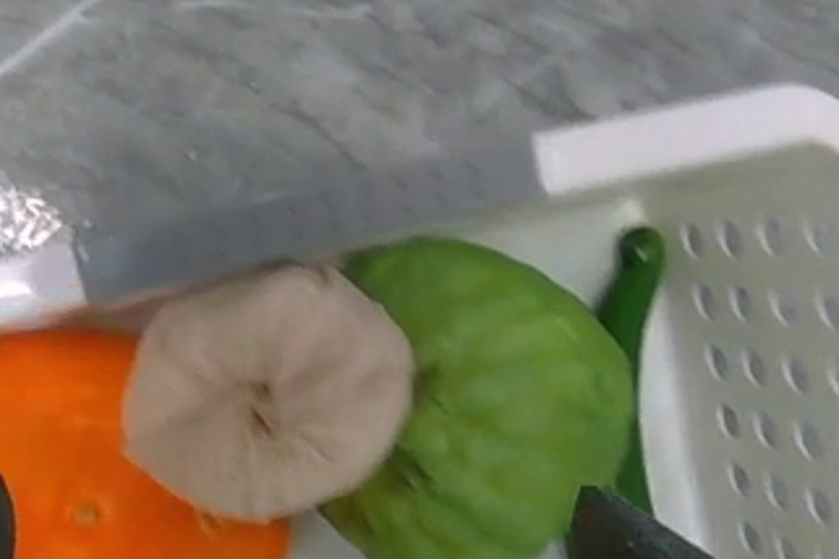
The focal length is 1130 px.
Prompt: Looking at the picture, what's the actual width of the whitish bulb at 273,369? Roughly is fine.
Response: Somewhere near 5 centimetres.

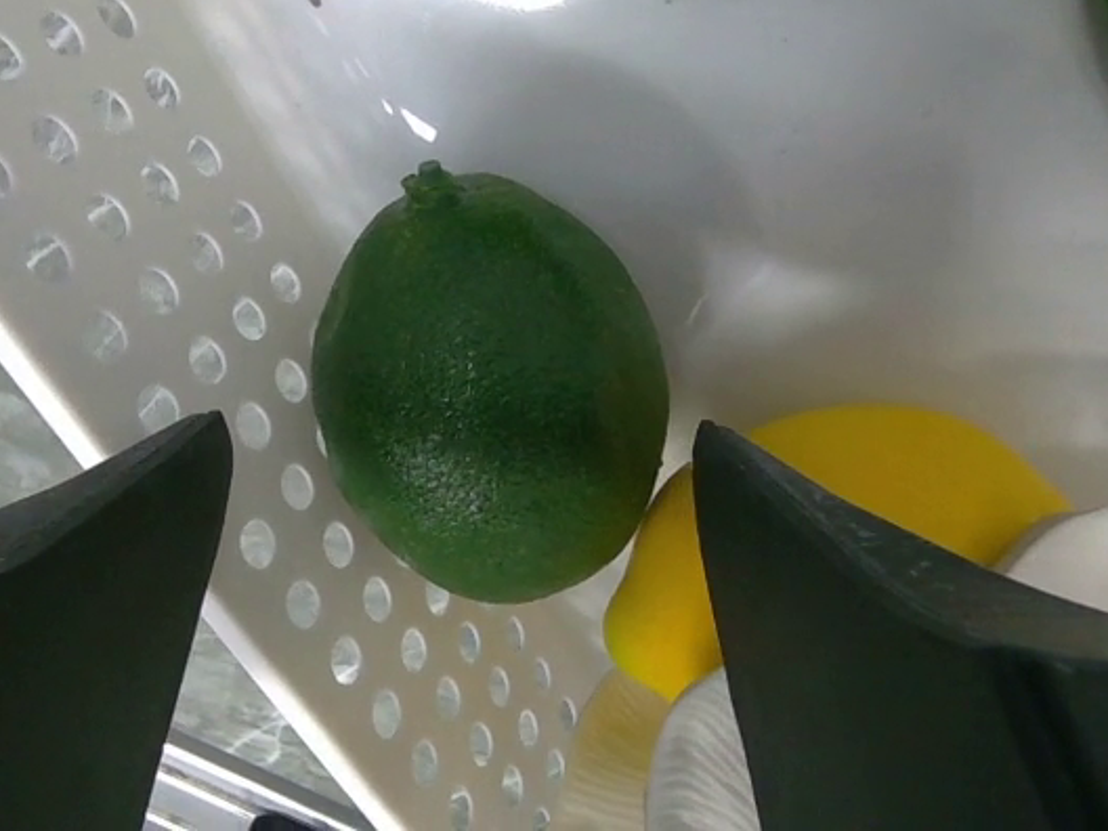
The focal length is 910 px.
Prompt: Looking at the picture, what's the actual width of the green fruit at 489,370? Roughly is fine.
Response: Somewhere near 6 centimetres.

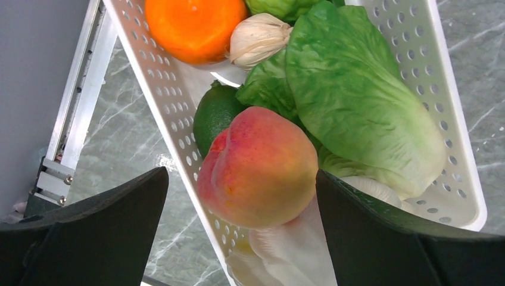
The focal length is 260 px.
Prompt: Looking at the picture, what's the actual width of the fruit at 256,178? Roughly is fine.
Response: Somewhere near 7 centimetres.

